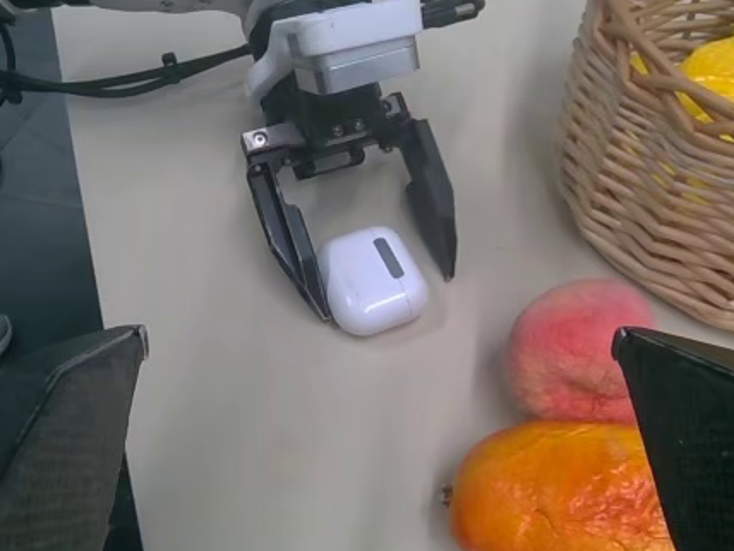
Is point (578, 442) farther from the camera than point (429, 448), or is it the other way around? point (429, 448)
camera distance: point (674, 114) less than point (23, 507)? Reply YES or NO. NO
Please compute the straight-line distance between point (366, 21) and point (23, 507). (in inches) Leave out the unit. 8.6
